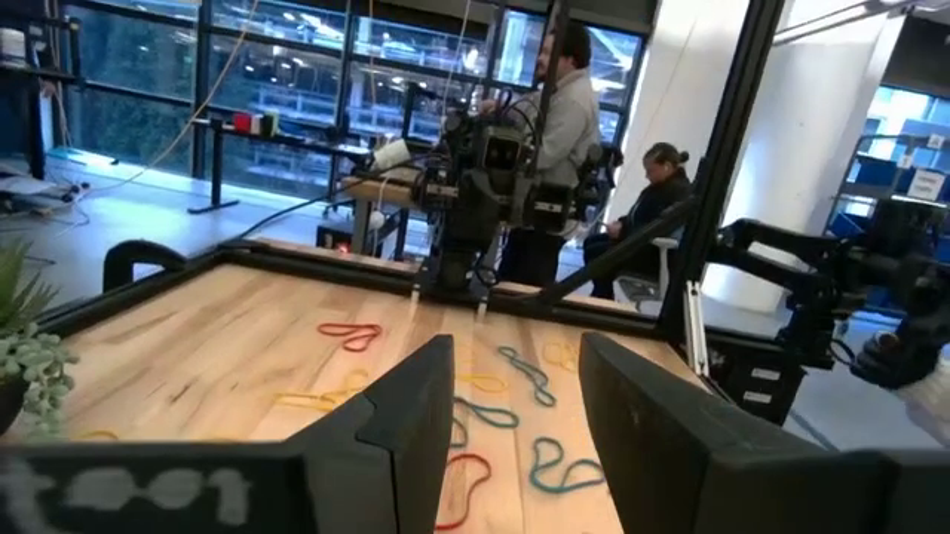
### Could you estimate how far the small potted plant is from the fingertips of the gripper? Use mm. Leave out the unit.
379

